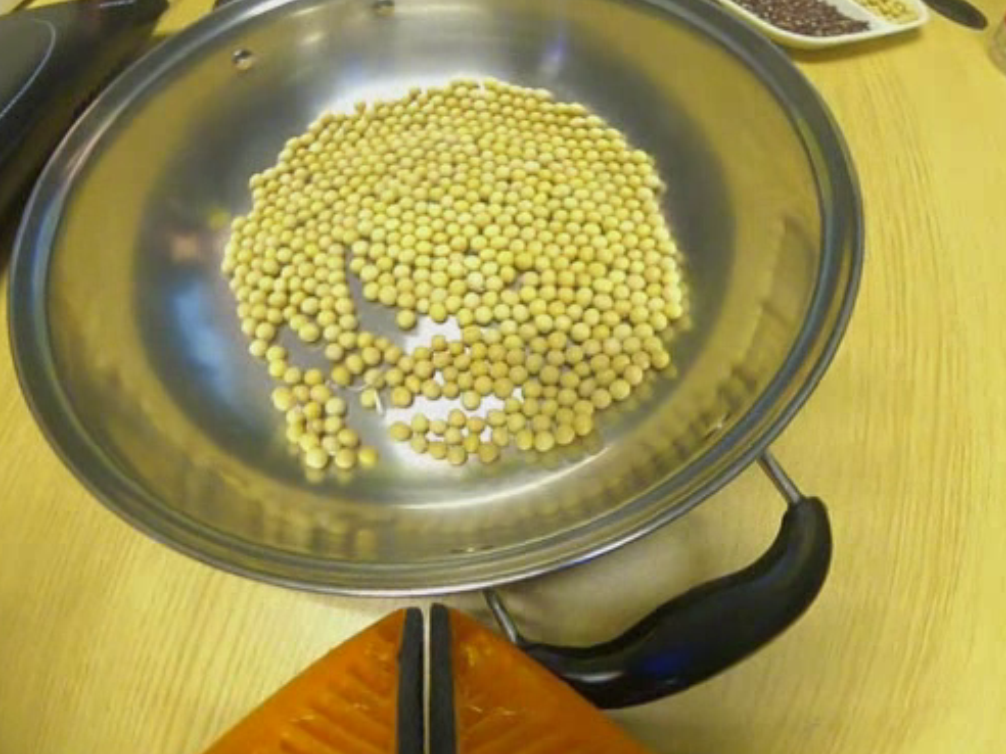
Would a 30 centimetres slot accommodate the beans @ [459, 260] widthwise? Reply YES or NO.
YES
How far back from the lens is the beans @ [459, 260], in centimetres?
22.8 centimetres
